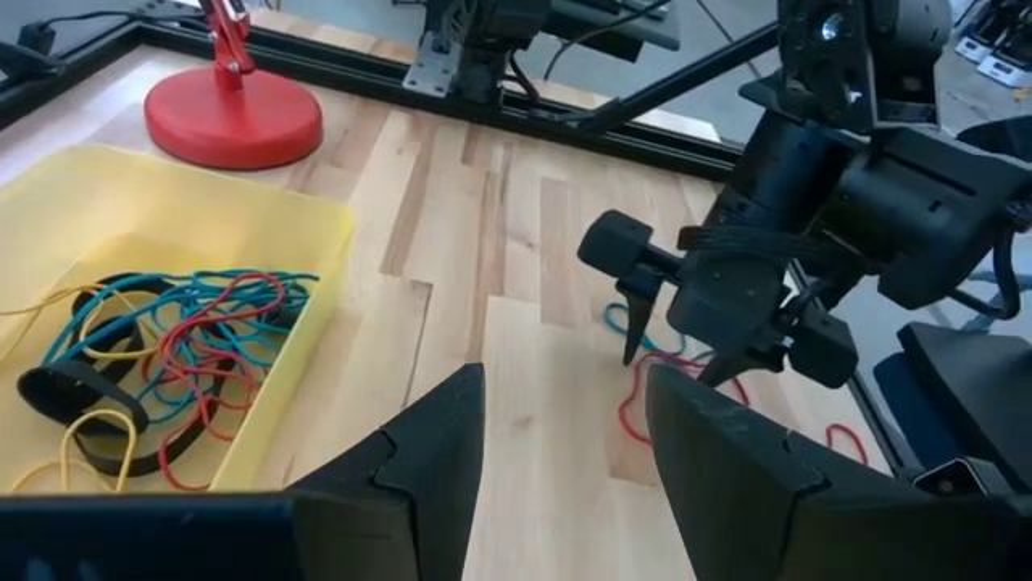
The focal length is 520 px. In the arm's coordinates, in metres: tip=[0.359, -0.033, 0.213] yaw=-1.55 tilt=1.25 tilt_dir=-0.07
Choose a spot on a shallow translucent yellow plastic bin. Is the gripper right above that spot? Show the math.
Shallow translucent yellow plastic bin: pixel (113, 210)
Where the gripper would land: below the picture
Error right in the picture ~ -0.262 m
Error up in the picture ~ 0.245 m
Picture right, in the arm's axes = (cos(yaw), sin(yaw)) = (cos(-1.55), sin(-1.55)) = (0.021, -1.000)
Picture up, in the arm's axes = (-sin(yaw), cos(yaw)) = (1.000, 0.021)
Move = error right * picture right + error up * picture up = -0.262 * (0.021, -1.000) + 0.245 * (1.000, 0.021) = (0.239, 0.267) m
Goal = tip + move = (0.359, -0.033) + (0.239, 0.267) = (0.598, 0.234) m
Distance to move = sqrt(0.239**2 + 0.267**2) = 0.358 m
Lined up (within 0.02 m)? 0.358 >= 0.02, so no
